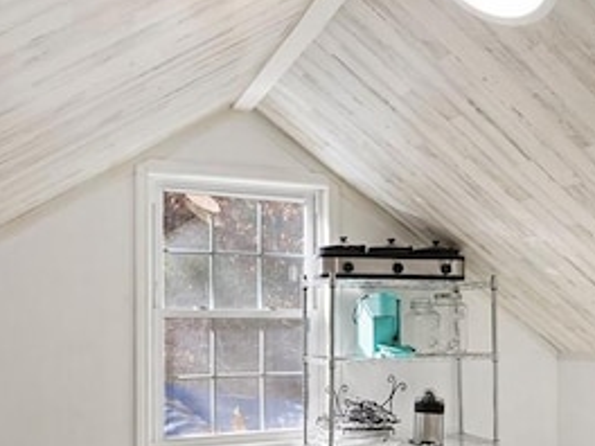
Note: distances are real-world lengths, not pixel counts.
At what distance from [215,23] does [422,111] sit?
2.91ft

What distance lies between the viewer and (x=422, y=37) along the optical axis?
2221 millimetres

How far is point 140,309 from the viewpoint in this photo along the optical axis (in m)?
3.21

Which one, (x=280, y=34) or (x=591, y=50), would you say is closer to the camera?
(x=591, y=50)

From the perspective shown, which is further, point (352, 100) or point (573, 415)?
point (573, 415)

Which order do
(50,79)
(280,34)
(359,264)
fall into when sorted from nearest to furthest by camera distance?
(50,79)
(280,34)
(359,264)

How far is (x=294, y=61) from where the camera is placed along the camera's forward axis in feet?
9.31

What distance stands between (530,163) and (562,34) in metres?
0.64

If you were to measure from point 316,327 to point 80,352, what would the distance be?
43.9 inches

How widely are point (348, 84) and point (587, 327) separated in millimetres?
1712

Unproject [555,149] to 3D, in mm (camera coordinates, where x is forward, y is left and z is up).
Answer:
(2235, -848, 236)

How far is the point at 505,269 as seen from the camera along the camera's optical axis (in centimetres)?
330

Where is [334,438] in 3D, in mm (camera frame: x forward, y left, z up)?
(3178, -179, -1025)

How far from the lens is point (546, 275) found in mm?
3057

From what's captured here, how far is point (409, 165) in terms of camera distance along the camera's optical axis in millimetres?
3009

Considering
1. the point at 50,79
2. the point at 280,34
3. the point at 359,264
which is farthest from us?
the point at 359,264

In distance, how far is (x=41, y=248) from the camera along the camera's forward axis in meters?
3.14

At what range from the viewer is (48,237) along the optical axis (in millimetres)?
3152

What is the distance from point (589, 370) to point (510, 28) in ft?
7.50

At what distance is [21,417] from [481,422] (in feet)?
7.42

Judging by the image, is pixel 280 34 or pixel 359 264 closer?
pixel 280 34

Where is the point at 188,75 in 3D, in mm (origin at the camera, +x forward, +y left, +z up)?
(2406, 344, 468)

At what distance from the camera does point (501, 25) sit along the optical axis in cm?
194
